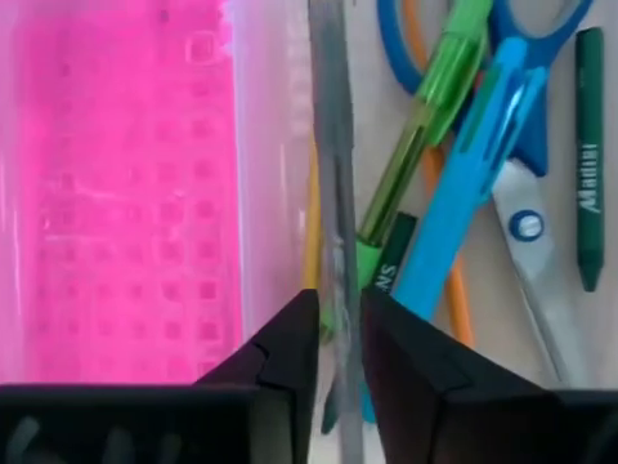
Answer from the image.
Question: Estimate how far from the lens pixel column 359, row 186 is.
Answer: 153 mm

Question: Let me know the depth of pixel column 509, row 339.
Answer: 147 mm

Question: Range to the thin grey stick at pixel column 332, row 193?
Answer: 153 mm

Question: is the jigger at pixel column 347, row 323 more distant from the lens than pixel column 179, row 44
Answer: not in view

